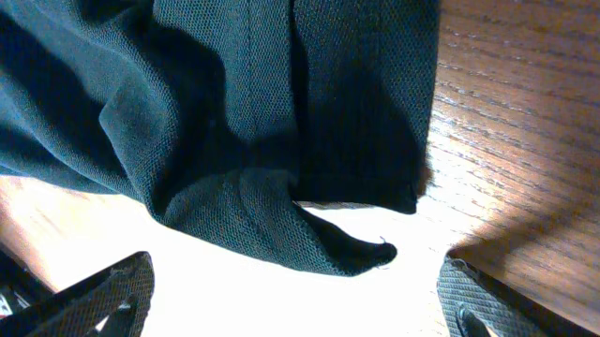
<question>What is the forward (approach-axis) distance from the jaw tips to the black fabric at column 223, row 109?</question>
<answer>31mm.</answer>
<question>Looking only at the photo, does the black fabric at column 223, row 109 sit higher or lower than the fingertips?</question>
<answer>Higher.</answer>
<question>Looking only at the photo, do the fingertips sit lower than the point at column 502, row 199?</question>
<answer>Yes.</answer>
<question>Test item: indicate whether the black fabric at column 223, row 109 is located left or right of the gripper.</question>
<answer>Left.</answer>
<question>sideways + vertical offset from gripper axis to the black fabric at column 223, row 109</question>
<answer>Left by 25mm / up by 46mm.</answer>
